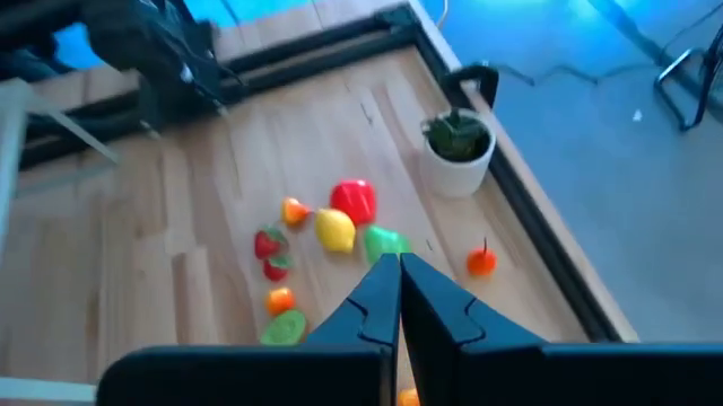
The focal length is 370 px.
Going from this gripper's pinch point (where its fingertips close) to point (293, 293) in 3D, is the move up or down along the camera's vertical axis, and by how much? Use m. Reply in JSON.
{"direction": "down", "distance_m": 0.082}

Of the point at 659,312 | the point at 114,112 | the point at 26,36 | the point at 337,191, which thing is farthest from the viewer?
the point at 659,312

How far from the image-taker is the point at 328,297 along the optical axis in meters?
0.40

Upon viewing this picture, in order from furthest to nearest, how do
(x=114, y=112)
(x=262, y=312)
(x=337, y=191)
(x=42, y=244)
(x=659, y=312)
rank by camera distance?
(x=659, y=312)
(x=114, y=112)
(x=42, y=244)
(x=337, y=191)
(x=262, y=312)

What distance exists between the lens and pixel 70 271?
45.0 centimetres

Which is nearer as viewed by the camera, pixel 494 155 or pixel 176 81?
pixel 494 155

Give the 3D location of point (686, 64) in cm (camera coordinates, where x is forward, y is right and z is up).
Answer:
(154.5, 135.3, 59.2)

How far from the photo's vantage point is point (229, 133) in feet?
1.73

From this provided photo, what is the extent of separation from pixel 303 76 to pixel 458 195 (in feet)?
1.00

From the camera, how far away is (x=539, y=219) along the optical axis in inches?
15.94

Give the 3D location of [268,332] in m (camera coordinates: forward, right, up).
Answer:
(0.365, -0.100, -0.129)

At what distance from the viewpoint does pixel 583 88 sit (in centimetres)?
157.1

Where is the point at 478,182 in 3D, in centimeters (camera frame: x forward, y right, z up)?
(42.6, 12.8, 2.5)

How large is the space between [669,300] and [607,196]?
1.266ft

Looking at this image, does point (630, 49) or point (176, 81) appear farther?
point (630, 49)

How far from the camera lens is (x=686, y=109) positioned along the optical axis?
145.3 cm

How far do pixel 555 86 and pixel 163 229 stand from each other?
165.3 cm

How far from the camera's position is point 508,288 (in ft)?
1.27

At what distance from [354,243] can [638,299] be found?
3.806 ft

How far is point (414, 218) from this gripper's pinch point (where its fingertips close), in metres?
0.33

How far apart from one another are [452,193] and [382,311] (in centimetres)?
37.8

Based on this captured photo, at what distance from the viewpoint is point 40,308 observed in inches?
16.96

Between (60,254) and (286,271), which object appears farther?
(60,254)

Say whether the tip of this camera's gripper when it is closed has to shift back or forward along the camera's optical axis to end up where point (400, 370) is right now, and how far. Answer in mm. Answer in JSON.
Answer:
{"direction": "forward", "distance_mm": 252}

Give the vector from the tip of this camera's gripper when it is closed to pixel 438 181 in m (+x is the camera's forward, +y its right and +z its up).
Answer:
(0.309, 0.070, 0.044)

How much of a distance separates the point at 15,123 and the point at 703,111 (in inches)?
76.47

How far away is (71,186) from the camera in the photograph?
1.679ft
